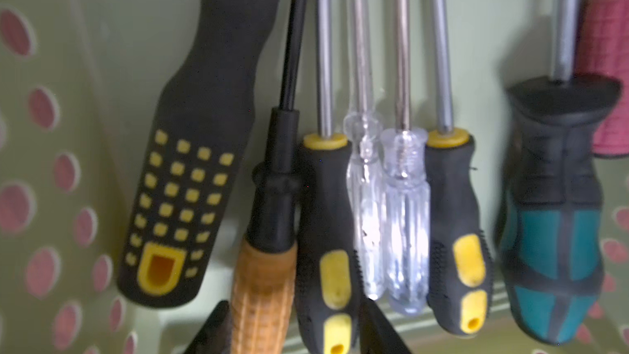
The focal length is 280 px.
- Lateral offset direction of the orange-handled screwdriver relative to the TCP: left or right? Return JSON.
- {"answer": "left"}
- How much should the hand move in the plane normal to the approach direction to point right at the black-and-yellow handle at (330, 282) in millimetres? Return JSON. Count right and up as positive.
- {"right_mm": 10, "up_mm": 7}
